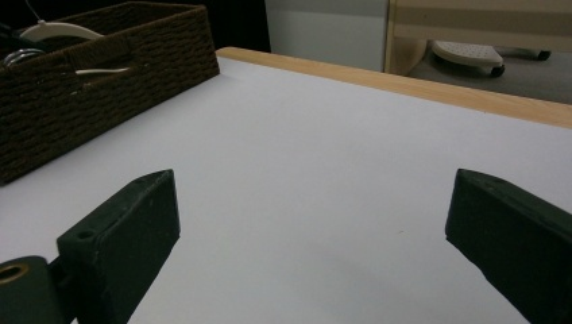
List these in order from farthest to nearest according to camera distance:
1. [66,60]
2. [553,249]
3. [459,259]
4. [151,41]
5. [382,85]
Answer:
[382,85]
[151,41]
[66,60]
[459,259]
[553,249]

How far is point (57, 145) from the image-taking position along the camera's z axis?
39.4cm

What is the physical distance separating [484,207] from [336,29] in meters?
1.618

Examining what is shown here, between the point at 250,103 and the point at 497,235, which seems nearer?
the point at 497,235

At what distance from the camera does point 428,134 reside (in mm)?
337

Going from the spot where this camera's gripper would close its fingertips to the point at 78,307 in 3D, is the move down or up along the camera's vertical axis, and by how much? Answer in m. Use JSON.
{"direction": "down", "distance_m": 0.024}

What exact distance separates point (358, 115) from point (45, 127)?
409 millimetres

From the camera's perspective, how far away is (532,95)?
1.416 meters

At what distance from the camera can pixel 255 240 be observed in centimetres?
25.6

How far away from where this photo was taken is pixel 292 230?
0.854 ft

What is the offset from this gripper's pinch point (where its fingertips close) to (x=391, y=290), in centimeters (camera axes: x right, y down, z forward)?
(6.7, 8.5, 9.5)

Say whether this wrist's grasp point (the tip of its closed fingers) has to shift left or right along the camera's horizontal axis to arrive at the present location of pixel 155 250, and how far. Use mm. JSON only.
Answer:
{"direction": "left", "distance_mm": 44}

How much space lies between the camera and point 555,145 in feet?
0.972

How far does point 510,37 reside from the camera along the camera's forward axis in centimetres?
114.1

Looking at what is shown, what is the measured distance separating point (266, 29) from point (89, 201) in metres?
1.468

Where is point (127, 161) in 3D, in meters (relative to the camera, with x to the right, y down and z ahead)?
(-0.204, 0.000, 0.377)

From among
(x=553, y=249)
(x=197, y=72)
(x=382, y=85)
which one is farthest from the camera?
(x=197, y=72)

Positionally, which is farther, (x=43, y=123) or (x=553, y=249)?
(x=43, y=123)

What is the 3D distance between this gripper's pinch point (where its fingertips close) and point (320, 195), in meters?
0.179

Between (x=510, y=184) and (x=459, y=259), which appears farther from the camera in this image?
(x=459, y=259)

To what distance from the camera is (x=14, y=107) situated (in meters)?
0.349

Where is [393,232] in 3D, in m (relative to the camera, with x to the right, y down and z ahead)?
(0.090, 0.059, 0.244)

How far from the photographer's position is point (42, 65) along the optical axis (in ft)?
1.170

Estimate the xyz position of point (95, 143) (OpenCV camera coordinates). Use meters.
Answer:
(-0.275, -0.026, 0.421)

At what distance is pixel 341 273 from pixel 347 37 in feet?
4.940

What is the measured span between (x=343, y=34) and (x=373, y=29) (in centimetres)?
16.1

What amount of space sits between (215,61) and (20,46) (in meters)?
0.282
